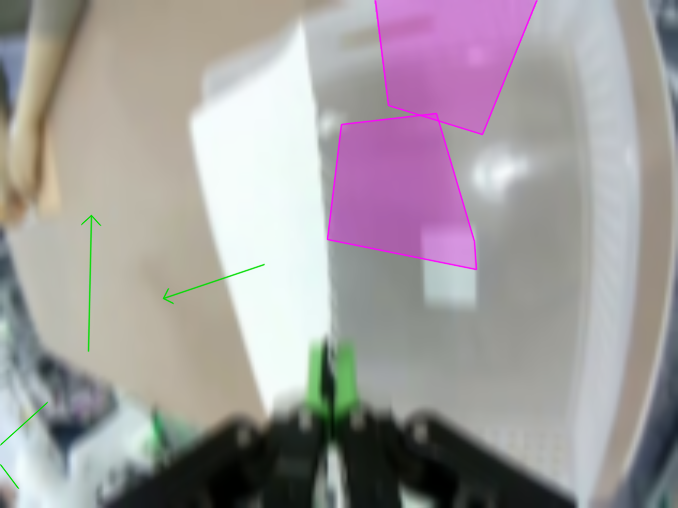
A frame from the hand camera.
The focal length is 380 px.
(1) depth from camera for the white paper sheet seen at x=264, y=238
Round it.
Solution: approx. 0.20m
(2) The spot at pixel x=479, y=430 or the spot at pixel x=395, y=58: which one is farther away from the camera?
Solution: the spot at pixel x=479, y=430
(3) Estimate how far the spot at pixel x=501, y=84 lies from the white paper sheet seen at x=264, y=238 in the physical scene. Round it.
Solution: approx. 0.16m
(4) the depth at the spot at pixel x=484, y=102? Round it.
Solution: approx. 0.20m
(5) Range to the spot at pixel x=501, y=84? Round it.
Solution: approx. 0.19m
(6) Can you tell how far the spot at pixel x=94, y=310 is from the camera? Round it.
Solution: approx. 0.53m
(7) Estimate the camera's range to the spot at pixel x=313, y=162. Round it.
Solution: approx. 0.16m
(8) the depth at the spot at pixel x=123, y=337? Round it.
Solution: approx. 0.50m
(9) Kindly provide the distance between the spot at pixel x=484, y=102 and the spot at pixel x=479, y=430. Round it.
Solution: approx. 0.23m
